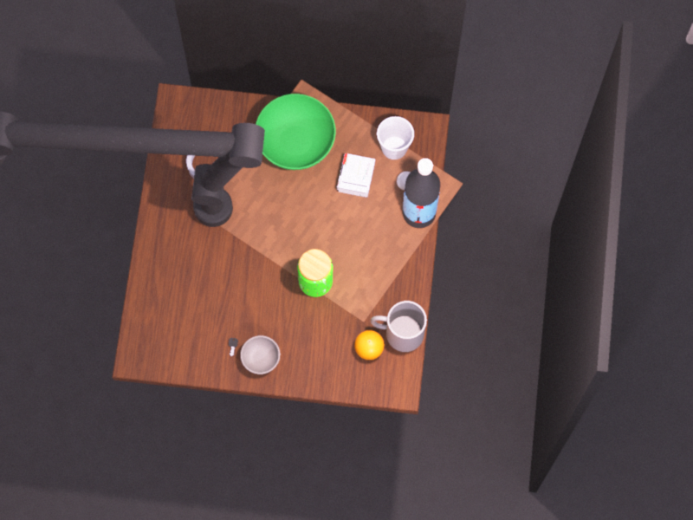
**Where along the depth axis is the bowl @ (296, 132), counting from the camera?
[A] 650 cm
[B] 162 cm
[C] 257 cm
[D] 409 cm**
D

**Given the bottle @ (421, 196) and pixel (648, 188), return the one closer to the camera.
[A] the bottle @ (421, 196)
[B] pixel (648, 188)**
A

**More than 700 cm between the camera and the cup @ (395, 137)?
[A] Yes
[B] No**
B

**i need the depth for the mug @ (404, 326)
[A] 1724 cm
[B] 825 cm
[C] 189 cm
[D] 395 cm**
D

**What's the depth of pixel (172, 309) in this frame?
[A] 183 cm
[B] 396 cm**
B

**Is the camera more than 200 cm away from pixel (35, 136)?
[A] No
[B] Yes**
B

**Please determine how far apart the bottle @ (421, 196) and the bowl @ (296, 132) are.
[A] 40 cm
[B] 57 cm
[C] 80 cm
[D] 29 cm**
A

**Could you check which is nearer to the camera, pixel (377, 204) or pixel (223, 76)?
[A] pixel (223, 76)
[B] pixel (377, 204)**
B

